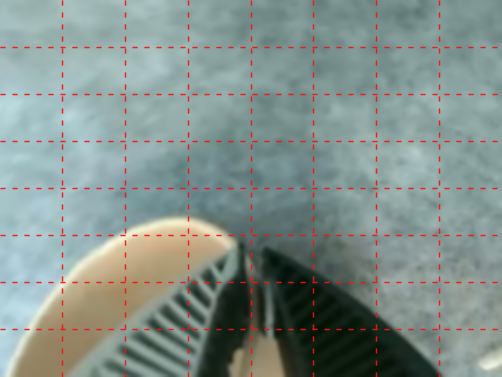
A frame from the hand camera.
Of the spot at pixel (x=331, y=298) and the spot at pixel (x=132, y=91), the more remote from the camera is the spot at pixel (x=132, y=91).
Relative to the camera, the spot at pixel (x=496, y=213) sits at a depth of 17.8 cm.
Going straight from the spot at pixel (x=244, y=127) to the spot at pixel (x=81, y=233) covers 6.3 cm.
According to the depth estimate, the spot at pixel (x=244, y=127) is 17.6 cm from the camera.
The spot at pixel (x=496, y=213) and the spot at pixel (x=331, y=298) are 9.0 cm apart.
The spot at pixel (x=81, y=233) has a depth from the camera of 19.1 cm.
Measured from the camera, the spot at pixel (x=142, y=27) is 16.3 cm away.
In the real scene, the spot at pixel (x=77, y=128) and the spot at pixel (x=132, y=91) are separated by 2.1 cm, point to point.
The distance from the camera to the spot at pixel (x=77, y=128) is 17.7 cm.
